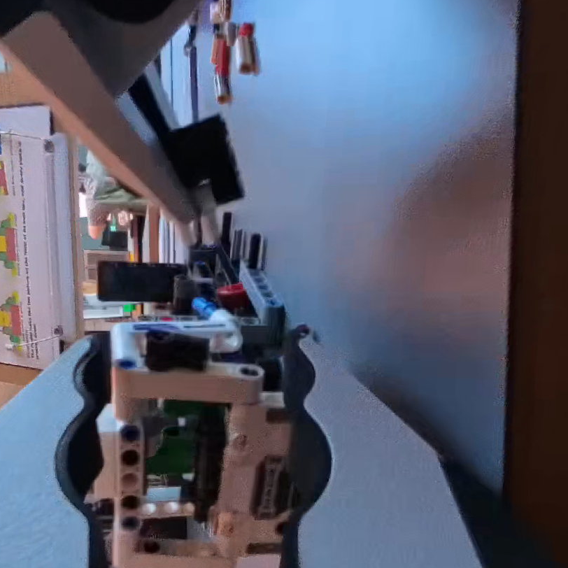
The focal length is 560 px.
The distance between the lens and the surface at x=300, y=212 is 8.1 in.
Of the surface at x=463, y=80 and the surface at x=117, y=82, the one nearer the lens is the surface at x=463, y=80.
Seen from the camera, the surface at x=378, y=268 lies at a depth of 5.6 in.
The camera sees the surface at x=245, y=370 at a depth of 5.6 in.
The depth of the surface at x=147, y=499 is 5.8 in.
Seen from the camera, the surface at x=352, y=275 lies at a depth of 6.2 in.
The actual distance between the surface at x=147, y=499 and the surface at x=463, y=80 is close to 4.8 in.
